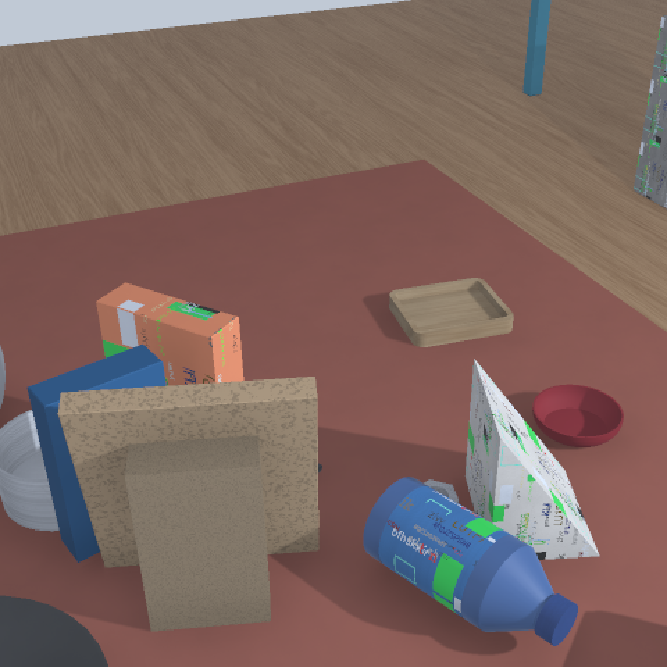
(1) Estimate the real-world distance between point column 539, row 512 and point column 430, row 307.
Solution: 0.36 metres.
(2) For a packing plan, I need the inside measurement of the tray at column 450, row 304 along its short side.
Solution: 0.08 metres.
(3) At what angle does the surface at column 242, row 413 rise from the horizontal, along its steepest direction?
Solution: 77°.
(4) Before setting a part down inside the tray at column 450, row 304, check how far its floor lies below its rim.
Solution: 0.01 metres.
